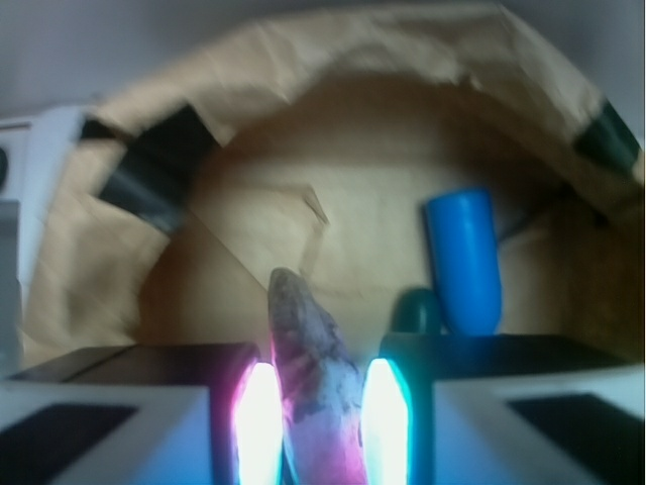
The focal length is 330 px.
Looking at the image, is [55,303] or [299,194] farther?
[299,194]

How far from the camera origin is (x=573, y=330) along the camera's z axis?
0.190 metres

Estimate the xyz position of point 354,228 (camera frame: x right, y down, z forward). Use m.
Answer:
(0.028, -0.011, 0.196)

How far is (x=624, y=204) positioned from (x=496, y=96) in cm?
7.9

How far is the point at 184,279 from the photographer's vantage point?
196 millimetres

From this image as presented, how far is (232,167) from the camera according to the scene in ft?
0.630

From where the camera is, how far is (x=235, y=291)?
197mm

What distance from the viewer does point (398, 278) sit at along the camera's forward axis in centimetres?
19.6

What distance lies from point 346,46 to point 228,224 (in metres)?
0.120

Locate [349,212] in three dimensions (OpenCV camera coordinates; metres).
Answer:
(0.025, -0.020, 0.196)

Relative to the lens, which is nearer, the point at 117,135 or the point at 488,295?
the point at 117,135

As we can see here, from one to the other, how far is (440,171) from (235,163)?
11.8 cm

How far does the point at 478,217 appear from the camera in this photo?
17.2 centimetres

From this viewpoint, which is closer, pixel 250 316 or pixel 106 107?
pixel 106 107

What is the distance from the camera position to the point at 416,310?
18.2 cm

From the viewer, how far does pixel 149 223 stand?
4.00 inches

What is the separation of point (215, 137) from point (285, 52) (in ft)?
0.114

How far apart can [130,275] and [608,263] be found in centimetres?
22.4

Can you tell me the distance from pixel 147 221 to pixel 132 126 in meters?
0.028

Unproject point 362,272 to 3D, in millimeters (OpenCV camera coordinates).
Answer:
(33, 15, 197)

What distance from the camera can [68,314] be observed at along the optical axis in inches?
3.69
